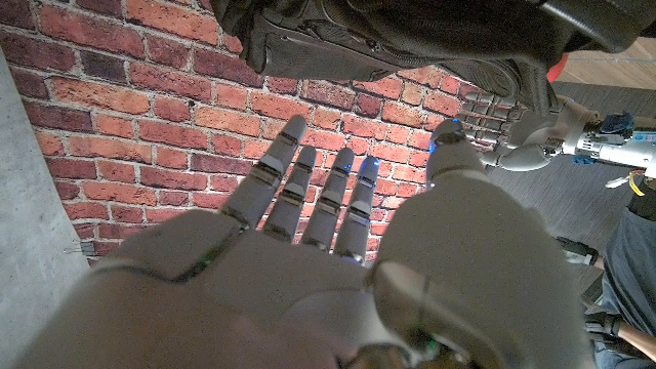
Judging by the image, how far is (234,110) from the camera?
687 millimetres

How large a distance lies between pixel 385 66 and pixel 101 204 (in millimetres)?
917

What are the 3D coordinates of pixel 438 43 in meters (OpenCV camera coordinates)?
(0.061, -0.079, 0.131)

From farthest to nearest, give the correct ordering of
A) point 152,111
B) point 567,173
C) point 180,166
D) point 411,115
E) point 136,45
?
1. point 567,173
2. point 411,115
3. point 180,166
4. point 152,111
5. point 136,45

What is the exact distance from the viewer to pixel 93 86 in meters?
0.583

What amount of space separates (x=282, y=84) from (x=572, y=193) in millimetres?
2014

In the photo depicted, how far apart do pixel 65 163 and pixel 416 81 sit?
110.4 cm

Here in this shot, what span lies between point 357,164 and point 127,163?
0.738 m

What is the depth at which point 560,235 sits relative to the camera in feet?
5.214

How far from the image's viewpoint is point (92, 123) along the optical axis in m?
0.618

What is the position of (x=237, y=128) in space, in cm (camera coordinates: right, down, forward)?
(-29.6, -18.5, 70.9)

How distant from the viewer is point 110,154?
66.4cm

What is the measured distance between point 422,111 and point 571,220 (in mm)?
1532

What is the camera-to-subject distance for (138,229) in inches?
30.82

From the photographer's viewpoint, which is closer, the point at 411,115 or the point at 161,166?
the point at 161,166

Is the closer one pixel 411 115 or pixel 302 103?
pixel 302 103

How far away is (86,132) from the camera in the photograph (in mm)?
624

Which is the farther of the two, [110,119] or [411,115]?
[411,115]

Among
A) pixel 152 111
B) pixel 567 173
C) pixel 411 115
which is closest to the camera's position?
pixel 152 111

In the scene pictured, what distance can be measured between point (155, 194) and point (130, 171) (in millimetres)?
88

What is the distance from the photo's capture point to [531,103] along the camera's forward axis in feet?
0.792

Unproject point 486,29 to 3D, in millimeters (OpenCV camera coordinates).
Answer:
(97, -96, 144)

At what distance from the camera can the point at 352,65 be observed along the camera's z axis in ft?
1.486
